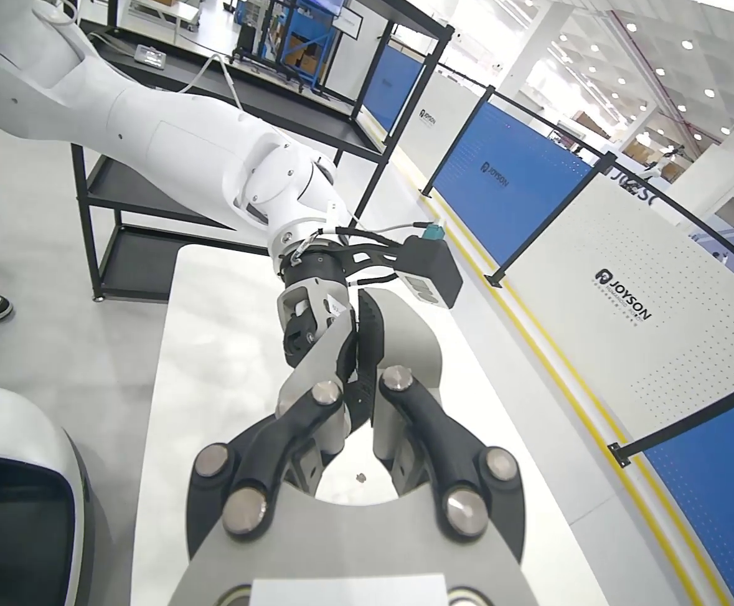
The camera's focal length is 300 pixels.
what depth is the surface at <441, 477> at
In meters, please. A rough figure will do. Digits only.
0.06
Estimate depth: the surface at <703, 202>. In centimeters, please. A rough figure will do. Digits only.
260
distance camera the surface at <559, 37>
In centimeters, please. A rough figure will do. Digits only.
321
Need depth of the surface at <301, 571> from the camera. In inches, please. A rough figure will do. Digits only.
2
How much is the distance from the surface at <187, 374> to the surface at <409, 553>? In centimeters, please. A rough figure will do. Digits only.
38
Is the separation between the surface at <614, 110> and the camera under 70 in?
No.
